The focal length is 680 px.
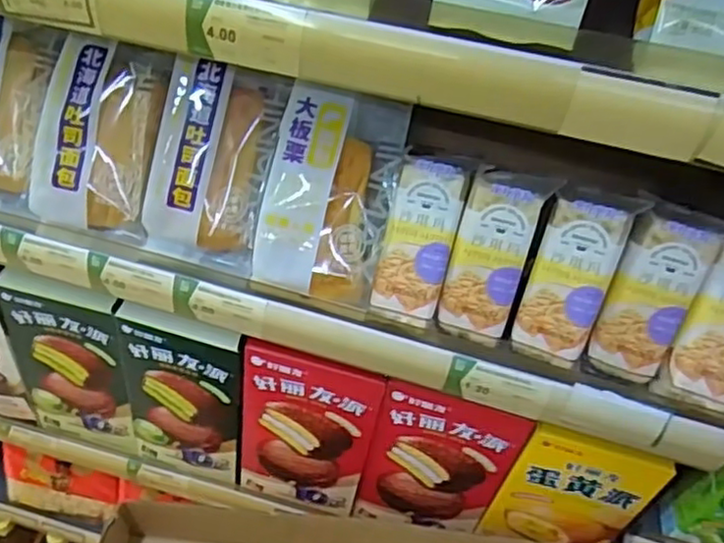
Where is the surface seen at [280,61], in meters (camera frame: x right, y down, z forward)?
(-0.048, -0.122, 0.392)

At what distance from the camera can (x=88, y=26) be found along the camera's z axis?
1.319 ft

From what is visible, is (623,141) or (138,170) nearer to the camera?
(623,141)

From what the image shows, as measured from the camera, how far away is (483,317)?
0.477 metres

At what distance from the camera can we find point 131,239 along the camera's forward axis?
20.25 inches

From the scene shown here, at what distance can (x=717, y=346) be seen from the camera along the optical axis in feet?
1.482

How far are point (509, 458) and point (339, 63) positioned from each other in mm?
350

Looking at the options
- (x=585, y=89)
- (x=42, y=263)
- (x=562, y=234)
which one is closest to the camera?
(x=585, y=89)

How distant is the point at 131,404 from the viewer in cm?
64.3

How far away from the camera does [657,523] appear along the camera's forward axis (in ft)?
1.911

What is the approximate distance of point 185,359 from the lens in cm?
56.9

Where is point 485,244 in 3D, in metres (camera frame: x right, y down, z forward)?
(0.081, -0.018, 0.457)

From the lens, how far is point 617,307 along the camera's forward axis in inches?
18.35

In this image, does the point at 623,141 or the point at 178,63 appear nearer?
the point at 623,141

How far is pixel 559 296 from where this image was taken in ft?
1.510

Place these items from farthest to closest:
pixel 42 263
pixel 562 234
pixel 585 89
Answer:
1. pixel 42 263
2. pixel 562 234
3. pixel 585 89

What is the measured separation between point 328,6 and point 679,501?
463 mm

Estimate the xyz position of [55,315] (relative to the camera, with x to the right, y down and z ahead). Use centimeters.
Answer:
(-26.8, 3.9, 58.0)

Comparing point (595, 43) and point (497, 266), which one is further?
point (497, 266)

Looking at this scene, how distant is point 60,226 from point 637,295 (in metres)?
0.416

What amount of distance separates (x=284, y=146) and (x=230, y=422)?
0.914 ft

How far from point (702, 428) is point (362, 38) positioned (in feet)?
1.098

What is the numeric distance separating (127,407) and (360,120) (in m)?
0.367
